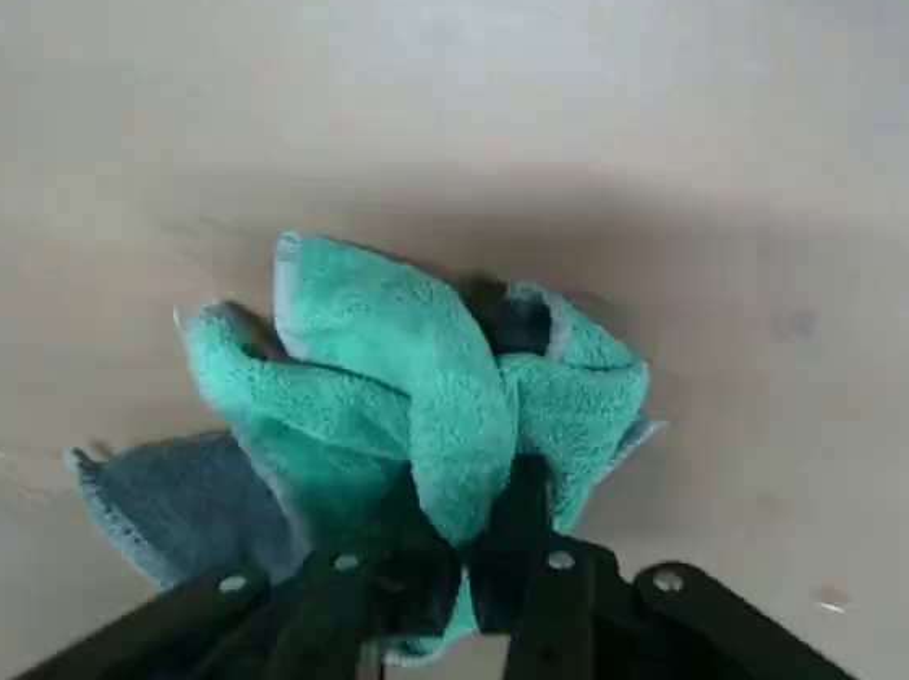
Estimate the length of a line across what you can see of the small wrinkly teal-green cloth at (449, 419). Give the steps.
Physical span ≈ 10.6 cm
Opposite edges: (191, 361), (616, 458)
Apparent span = √((616 - 191)² + (458 - 361)²) = 436 px
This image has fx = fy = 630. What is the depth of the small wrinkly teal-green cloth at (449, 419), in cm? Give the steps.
Depth = focal length × physical span / apparent span = 630 × 10.6 / 436 = 15.3 cm
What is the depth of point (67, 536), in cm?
19.2
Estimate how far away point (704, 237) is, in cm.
16.2
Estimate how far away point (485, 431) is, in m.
0.128
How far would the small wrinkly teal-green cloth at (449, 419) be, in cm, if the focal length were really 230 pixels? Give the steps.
Depth = focal length × physical span / apparent span = 230 × 10.6 / 436 = 5.6 cm
